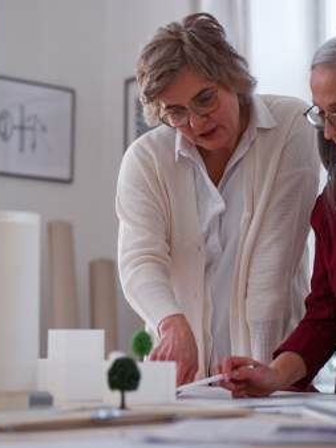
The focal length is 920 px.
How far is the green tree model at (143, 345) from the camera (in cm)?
138.2
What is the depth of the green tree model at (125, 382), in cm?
121.2
